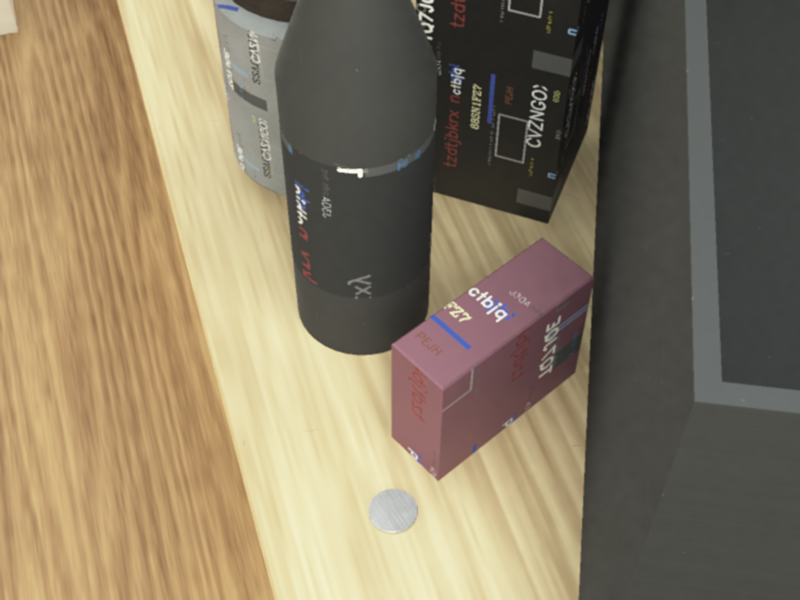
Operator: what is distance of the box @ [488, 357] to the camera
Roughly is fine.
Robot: 447 millimetres.
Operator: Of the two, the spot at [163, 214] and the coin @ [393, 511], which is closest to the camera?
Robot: The coin @ [393, 511].
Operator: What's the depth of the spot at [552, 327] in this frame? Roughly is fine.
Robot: 472 millimetres.
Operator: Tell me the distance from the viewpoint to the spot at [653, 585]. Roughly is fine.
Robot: 312 millimetres.
